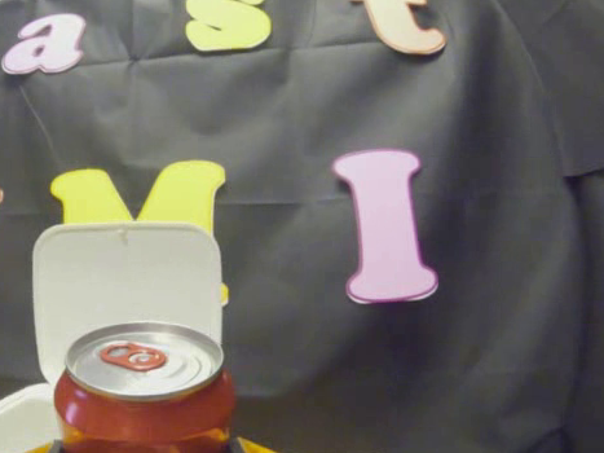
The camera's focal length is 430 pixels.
Give me the range from the camera to point 184,100. Answer in mm. Return JSON.
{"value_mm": 818}
Tell me the distance between the camera and the can at pixel 144,439. Answer in mm. Return JSON.
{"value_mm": 92}
how about point 27,309, is it farther than 300 mm from the camera
Return JSON.
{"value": true}
1000 mm: is point 296,417 farther than that from the camera? Return JSON.
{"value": false}
What's the depth to point 358,315 in mm? Return JSON.
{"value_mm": 710}
What's the range from the camera to point 300,171 in mm? Return JSON.
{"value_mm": 780}
